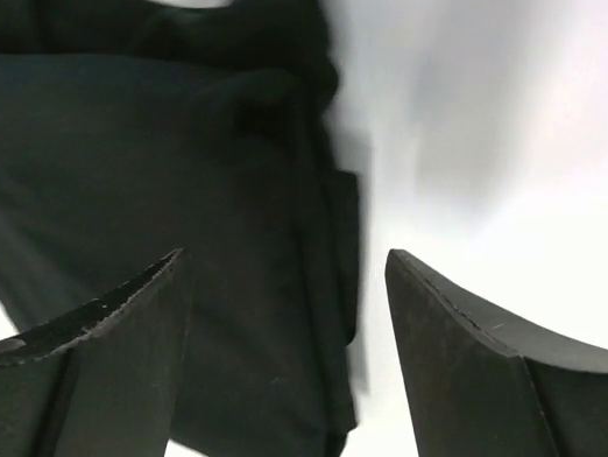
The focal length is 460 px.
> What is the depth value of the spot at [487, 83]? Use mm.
Roughly 136 millimeters
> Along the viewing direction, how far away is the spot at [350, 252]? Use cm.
Roughly 18 centimeters
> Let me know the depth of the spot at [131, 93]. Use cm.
Roughly 17 centimeters
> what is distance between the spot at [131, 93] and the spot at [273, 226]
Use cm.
Roughly 7 centimeters
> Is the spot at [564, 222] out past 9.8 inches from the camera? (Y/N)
N
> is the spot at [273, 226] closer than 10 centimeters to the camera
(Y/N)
N
